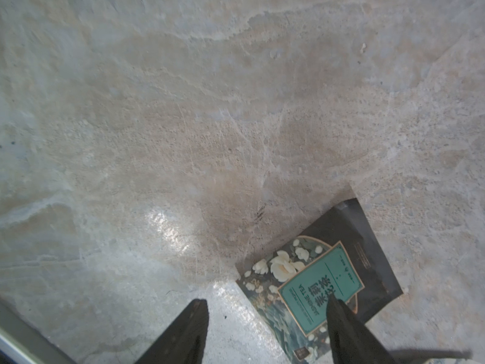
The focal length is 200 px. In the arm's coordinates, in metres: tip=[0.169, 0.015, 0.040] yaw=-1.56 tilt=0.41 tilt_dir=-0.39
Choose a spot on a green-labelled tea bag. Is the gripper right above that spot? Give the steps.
Green-labelled tea bag: pixel (319, 277)
Going straight down, the gripper lands at: (260, 274)
Offset right in the picture ≈ 0.038 m
Offset up in the picture ≈ -0.004 m
Picture right, in the arm's axes = (cos(yaw), sin(yaw)) = (cos(-1.56), sin(-1.56)) = (0.011, -1.000)
Picture up, in the arm's axes = (-sin(yaw), cos(yaw)) = (1.000, 0.011)
Move = offset right * picture right + offset up * picture up = 0.038 * (0.011, -1.000) + (-0.004) * (1.000, 0.011) = (-0.004, -0.038) m
New position = tip + move = (0.169, 0.015) + (-0.004, -0.038) = (0.165, -0.023) m
Distance to move = sqrt((-0.004)^2 + (-0.038)^2) = 0.038 m
Lined up (within 0.02 m)? 0.038 >= 0.02, so no
